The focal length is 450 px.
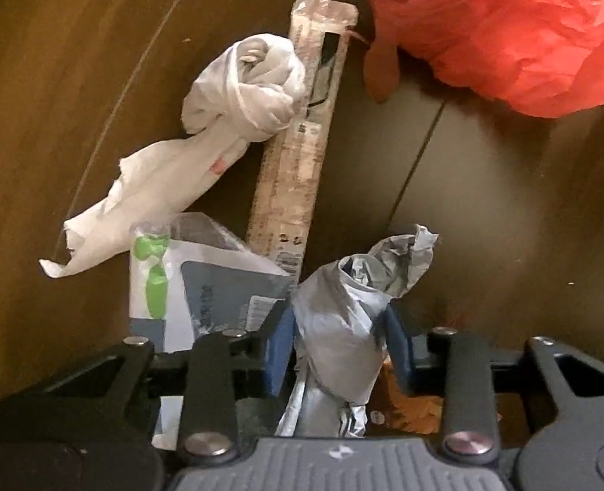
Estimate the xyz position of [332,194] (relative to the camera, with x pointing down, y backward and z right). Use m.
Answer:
(-0.021, -0.179, 0.012)

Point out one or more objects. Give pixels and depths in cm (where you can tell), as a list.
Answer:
- white-and-green packet (182, 285)
- crumpled grey wrapper (349, 315): 13.5 cm
- red plastic bag (528, 16)
- knotted white tissue (224, 106)
- long clear wrapper (302, 142)

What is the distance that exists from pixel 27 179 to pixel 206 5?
0.380 ft

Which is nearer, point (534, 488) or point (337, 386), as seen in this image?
point (534, 488)

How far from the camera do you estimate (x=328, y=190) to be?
179 millimetres

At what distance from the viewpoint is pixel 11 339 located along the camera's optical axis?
0.194 m

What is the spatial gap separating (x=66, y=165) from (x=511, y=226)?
7.81 inches

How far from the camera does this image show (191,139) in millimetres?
176

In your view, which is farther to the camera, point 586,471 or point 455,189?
point 455,189

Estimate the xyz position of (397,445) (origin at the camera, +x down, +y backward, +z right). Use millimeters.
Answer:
(31, -62, 14)

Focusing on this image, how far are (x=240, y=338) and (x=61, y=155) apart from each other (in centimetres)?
13.7

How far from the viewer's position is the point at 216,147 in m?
0.173

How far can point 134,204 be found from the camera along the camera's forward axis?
7.03 inches

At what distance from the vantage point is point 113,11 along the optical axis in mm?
172

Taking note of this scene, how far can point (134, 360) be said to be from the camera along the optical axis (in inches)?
3.52

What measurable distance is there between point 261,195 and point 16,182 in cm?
12.3

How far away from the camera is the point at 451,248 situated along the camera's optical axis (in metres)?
0.178
